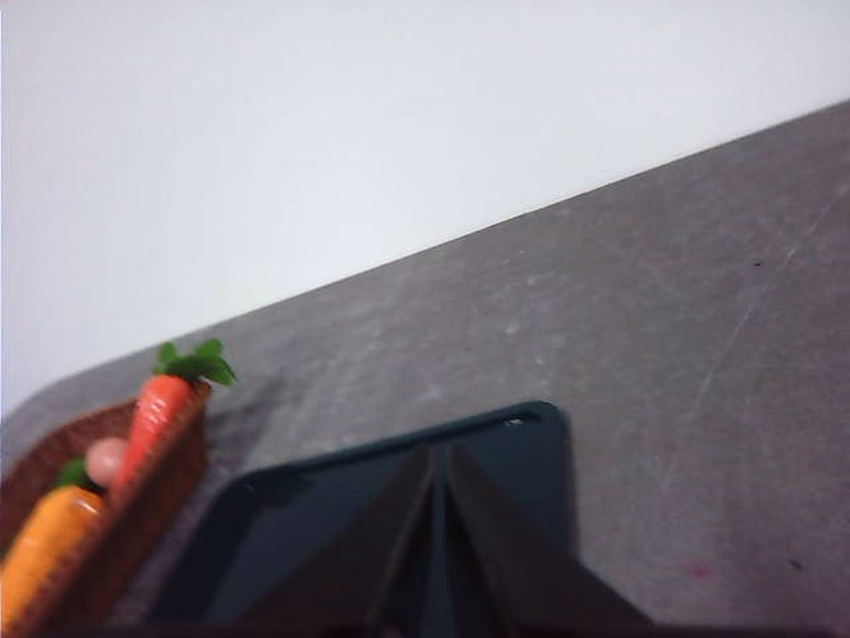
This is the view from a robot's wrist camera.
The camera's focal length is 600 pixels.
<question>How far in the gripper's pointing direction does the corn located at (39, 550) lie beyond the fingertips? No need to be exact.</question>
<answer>0.21 m</answer>
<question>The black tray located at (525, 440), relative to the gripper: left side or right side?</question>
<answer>Right</answer>
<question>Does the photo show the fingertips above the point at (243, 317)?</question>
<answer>No</answer>
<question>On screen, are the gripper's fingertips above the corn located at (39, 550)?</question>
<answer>Yes</answer>
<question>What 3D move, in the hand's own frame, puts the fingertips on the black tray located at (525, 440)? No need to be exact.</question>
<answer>Right 0.05 m; down 0.13 m; forward 0.21 m</answer>
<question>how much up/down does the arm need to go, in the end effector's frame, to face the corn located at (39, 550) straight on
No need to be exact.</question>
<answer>Down 0.22 m</answer>
